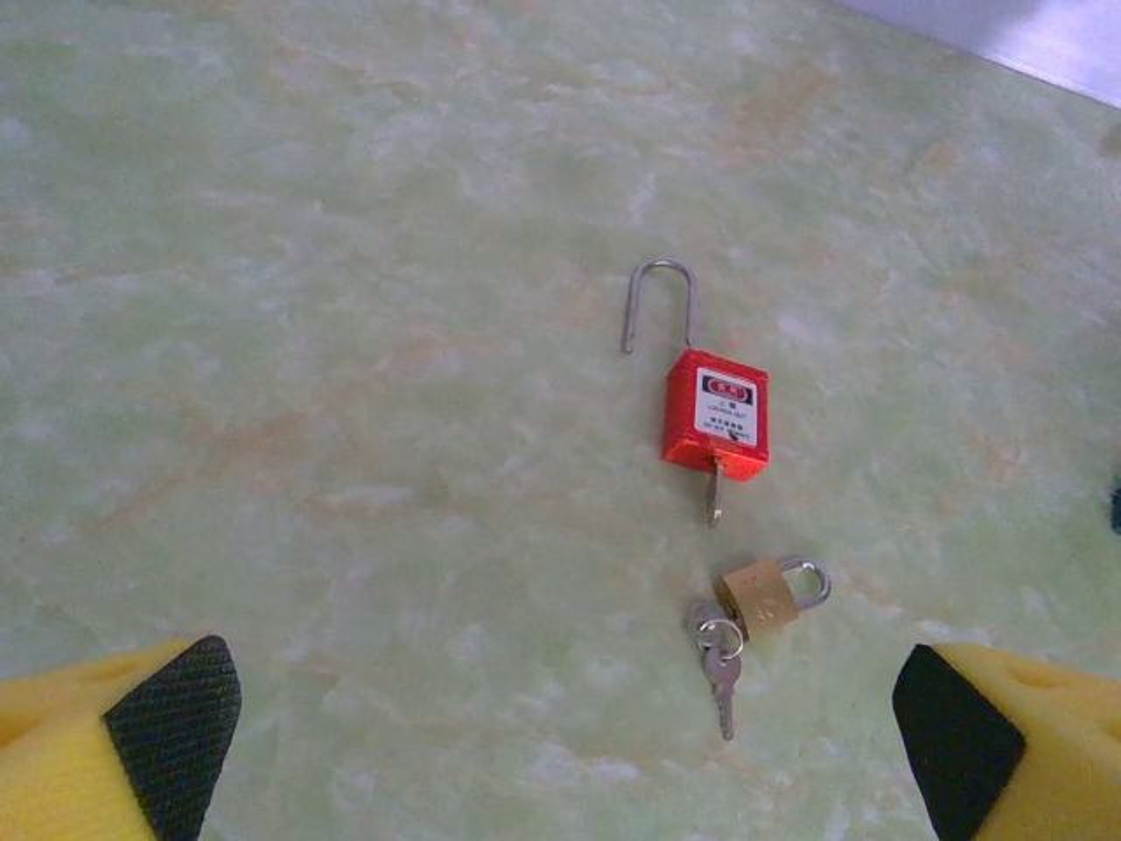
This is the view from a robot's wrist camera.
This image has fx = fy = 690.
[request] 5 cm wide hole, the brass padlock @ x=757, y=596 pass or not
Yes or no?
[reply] Yes.
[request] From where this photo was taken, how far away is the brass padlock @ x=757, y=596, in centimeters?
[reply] That's 25.7 cm.
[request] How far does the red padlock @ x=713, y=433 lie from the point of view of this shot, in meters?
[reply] About 0.271 m.
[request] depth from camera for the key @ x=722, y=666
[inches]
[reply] The key @ x=722, y=666 sits about 9.9 in away.
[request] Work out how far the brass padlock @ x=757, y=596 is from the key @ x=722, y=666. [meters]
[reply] Estimated: 0.029 m.
